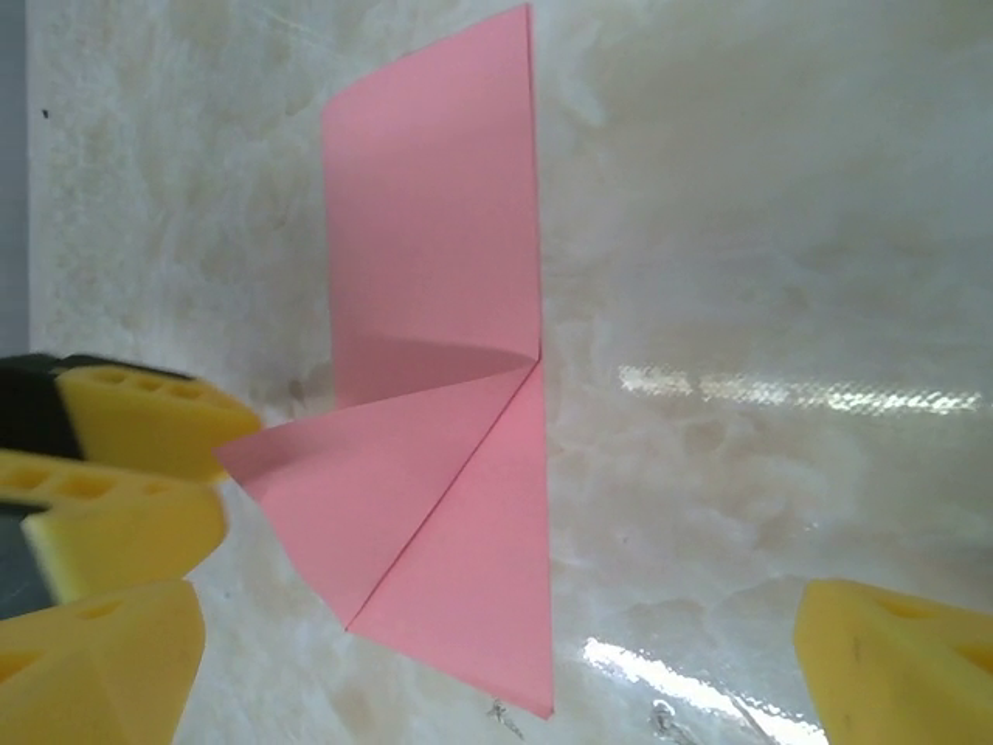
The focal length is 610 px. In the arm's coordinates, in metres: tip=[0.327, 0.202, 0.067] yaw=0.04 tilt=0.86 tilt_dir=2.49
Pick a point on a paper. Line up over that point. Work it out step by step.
Paper: at (405, 497)
Spot straight below the gripper: (670, 547)
Offset right in the picture ≈ -0.092 m
Offset up in the picture ≈ 0.004 m
Picture right, in the arm's axes = (cos(yaw), sin(yaw)) = (cos(0.04), sin(0.04)) = (0.999, 0.040)
Picture up, in the arm's axes = (-sin(yaw), cos(yaw)) = (-0.040, 0.999)
Move = offset right × picture right + offset up × picture up = -0.092 × (0.999, 0.040) + 0.004 × (-0.040, 0.999) = (-0.092, 0.000) m
Goal = tip + move = (0.327, 0.202) + (-0.092, 0.000) = (0.235, 0.202) m
Length of the move = √((-0.092)² + 0.000²) = 0.092 m
Lined up before the move (within 0.02 m)? 0.092 ≥ 0.02, so no
